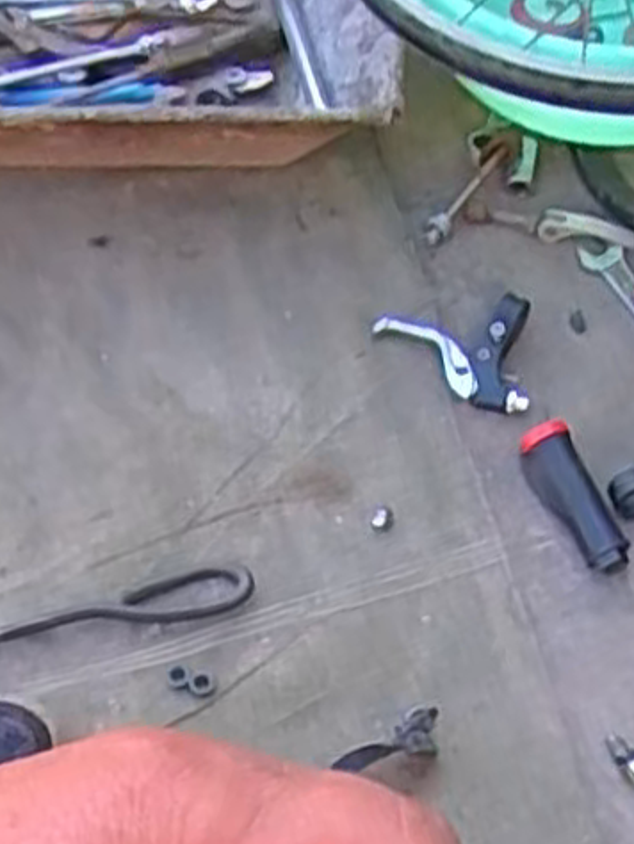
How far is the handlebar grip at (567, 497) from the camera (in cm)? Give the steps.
Edge pixels: (533, 427), (610, 574)
True size: about 10.8 cm
Size in pixels = sqrt((610 - 533)^2 + (574 - 427)^2) = 166 px
Focal length: about 1190 px
Distance = focal length * true size / size in pixels = 1190 * 10.8 / 166 = 77.4 cm
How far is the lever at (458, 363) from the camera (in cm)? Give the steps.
Edge pixels: (371, 327), (525, 327)
True size: about 10.4 cm
Size in pixels = 525 - 371 = 154 px
Distance = focal length * true size / size in pixels = 1190 * 10.4 / 154 = 80.4 cm
